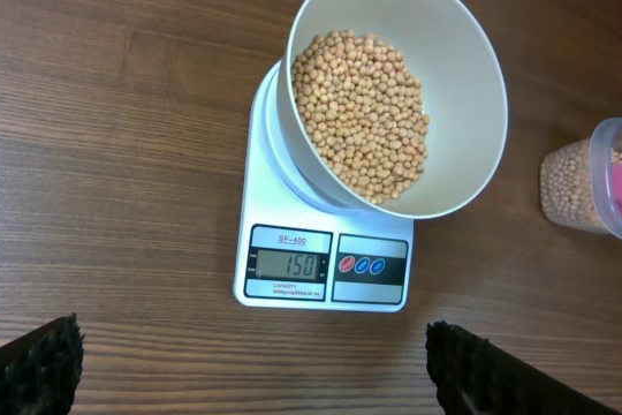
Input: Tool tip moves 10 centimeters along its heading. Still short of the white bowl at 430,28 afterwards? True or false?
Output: True.
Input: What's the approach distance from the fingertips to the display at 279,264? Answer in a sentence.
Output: Looking down the gripper's axis, the fingertips are behind the display at 279,264 by 16.6 centimeters.
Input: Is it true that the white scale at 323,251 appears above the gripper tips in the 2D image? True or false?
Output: True.
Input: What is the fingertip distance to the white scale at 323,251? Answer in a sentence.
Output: The white scale at 323,251 sits 20.6 centimeters from the gripper's fingertips.
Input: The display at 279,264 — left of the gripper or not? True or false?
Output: False.
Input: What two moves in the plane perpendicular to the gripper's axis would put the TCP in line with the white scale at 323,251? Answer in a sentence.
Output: Move the gripper 4.6 centimeters to the right and 8.9 centimeters down.
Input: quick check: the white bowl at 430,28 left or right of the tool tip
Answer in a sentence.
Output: With the gripper as reference, the white bowl at 430,28 sits to the right.
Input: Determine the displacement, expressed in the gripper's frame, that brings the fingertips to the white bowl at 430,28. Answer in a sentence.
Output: You'd move 12.4 centimeters to the right, 7.1 centimeters up and 23.7 centimeters forward.
